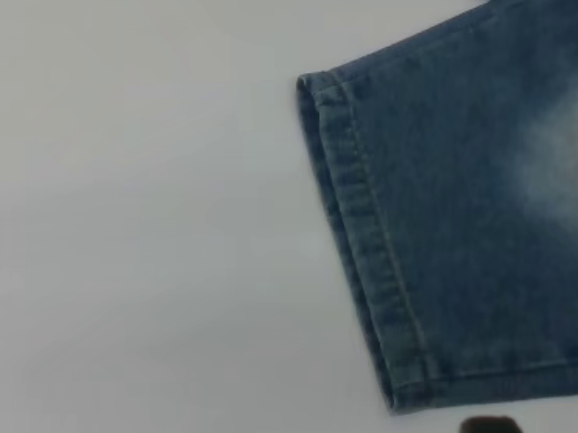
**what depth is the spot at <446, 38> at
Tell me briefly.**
Approximately 488mm.

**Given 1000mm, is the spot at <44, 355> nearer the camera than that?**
Yes

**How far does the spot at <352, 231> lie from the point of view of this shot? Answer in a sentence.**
Its depth is about 445mm.

